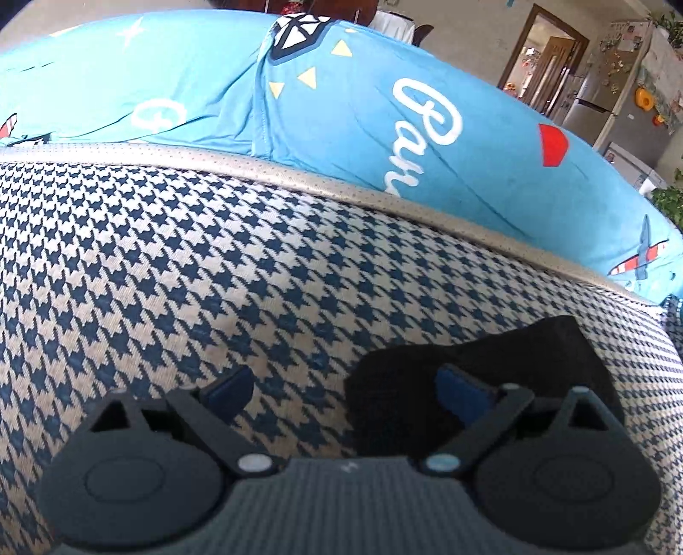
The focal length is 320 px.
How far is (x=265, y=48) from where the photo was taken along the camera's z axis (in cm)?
24.2

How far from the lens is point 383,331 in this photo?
0.710 ft

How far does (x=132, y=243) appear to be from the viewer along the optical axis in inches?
7.85

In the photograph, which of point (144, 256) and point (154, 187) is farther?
point (154, 187)

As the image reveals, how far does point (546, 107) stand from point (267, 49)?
14.583 feet

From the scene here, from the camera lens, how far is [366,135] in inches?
11.86

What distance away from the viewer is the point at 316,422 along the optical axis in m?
0.165

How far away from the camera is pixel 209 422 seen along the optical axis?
0.074 meters

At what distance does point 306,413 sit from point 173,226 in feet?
0.576

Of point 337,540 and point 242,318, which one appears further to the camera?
point 242,318

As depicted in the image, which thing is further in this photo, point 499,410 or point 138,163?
point 138,163

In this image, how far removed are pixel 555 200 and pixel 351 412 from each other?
0.378 m

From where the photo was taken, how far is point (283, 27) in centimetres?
23.8

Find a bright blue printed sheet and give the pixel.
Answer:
(363, 128)

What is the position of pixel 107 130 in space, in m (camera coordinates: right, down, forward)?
(-0.290, -0.197, 0.261)

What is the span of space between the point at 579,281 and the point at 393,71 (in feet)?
1.211

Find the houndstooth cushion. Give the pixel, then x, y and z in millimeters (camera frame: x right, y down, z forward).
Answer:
(214,256), at (-97, -27, 215)

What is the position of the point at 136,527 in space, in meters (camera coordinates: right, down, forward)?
(-0.038, 0.042, 0.035)

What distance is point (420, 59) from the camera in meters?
0.269
